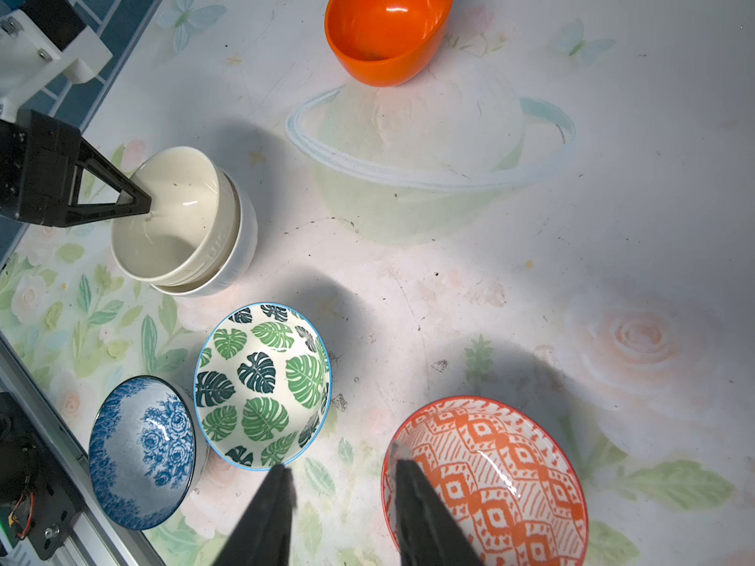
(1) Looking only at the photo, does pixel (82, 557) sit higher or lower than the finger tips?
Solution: lower
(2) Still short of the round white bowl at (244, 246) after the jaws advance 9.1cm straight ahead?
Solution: yes
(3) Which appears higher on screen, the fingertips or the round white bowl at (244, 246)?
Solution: the round white bowl at (244, 246)
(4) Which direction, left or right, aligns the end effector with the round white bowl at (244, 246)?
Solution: left
